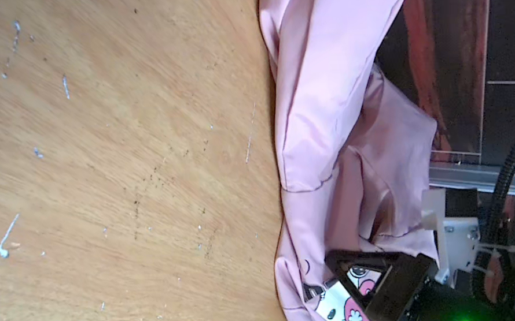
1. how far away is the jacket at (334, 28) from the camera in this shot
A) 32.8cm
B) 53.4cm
A
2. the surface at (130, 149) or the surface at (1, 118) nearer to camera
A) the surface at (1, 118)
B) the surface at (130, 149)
A
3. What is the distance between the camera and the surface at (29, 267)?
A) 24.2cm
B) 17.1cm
B
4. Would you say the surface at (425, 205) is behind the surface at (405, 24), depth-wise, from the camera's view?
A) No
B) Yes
A
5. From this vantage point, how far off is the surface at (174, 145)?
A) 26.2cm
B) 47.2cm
A
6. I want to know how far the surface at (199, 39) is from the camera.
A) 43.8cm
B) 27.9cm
B
